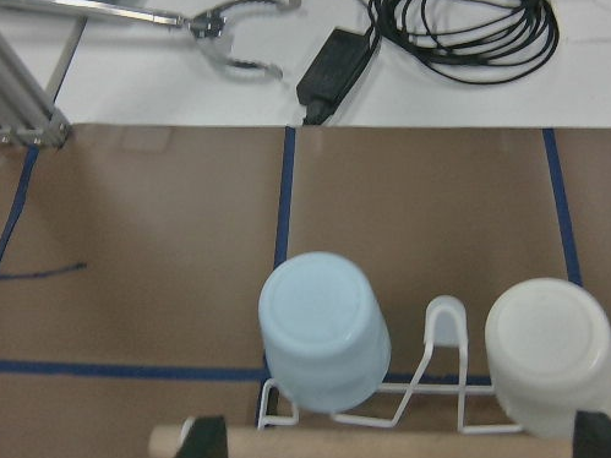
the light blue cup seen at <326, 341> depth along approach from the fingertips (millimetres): 130
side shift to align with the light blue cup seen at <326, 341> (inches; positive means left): 1.1
